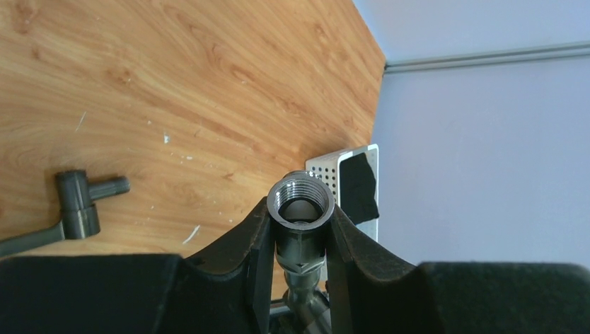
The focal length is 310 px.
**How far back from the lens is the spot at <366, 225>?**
0.770m

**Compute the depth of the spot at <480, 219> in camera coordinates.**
0.766m

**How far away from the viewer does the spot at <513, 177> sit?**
0.750m

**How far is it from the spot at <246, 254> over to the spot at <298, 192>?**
0.059m

